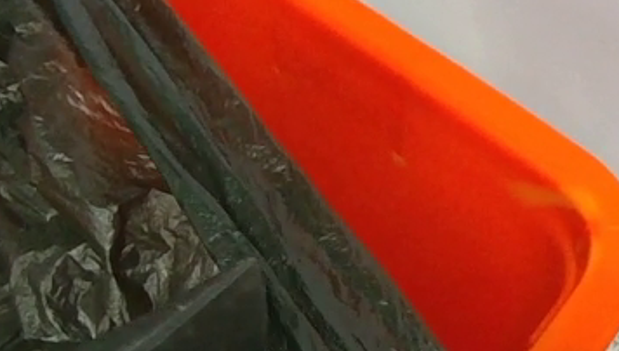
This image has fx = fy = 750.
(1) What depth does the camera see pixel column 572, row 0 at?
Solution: 55.4 cm
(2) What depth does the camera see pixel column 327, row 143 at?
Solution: 32.8 cm
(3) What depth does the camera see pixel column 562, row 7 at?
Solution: 56.6 cm
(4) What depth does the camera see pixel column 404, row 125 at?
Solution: 28.9 cm
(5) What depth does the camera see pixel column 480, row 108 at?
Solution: 26.8 cm
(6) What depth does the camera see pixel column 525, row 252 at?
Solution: 26.5 cm
